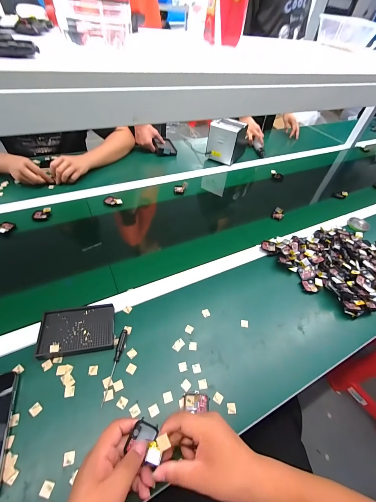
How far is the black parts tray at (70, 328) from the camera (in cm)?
46.8
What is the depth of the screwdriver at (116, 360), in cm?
43.0
